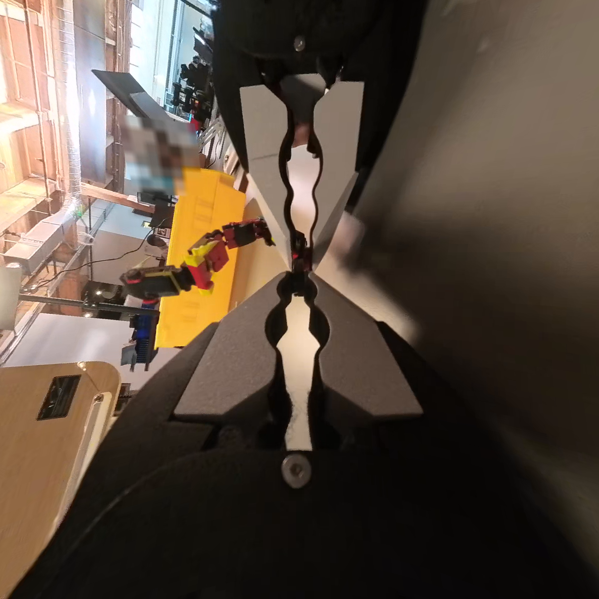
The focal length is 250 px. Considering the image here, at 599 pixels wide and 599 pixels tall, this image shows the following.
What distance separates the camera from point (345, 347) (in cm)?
8.5

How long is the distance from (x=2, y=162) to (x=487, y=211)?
628.1 cm

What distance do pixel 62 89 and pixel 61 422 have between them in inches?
240.19

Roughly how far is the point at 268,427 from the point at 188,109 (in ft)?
8.66

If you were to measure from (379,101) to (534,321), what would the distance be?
124 mm

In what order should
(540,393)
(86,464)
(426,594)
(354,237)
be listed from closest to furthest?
(426,594), (540,393), (354,237), (86,464)

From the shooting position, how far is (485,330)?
0.277 ft

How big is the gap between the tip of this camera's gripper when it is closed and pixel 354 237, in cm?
4.2

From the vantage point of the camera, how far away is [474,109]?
0.330ft

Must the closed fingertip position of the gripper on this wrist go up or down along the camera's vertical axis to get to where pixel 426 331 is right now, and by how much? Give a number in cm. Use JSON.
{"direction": "down", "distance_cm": 2.8}

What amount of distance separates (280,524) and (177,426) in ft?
0.11

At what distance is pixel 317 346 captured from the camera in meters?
0.17

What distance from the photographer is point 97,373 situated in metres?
0.44

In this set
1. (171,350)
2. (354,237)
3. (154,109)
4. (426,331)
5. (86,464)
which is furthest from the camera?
(171,350)

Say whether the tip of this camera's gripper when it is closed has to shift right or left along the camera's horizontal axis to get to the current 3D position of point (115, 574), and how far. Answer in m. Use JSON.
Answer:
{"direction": "left", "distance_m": 0.028}

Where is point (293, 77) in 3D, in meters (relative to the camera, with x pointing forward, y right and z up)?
(0.140, -0.003, 0.124)

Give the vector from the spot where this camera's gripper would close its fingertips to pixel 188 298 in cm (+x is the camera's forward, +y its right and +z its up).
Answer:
(24.7, -17.6, -1.3)

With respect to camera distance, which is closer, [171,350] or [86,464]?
[86,464]

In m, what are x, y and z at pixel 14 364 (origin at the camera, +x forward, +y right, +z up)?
(3.981, -4.510, -1.026)

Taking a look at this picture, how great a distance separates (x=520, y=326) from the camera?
0.08 meters

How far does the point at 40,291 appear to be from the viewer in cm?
458.0

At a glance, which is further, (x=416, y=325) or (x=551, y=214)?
(x=416, y=325)

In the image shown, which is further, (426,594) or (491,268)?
(491,268)

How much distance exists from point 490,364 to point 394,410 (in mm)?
41

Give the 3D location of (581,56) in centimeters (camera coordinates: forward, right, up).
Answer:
(7.4, 8.3, 7.2)

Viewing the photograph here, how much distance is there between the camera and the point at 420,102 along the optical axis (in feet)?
0.42

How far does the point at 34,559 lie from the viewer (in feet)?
0.98
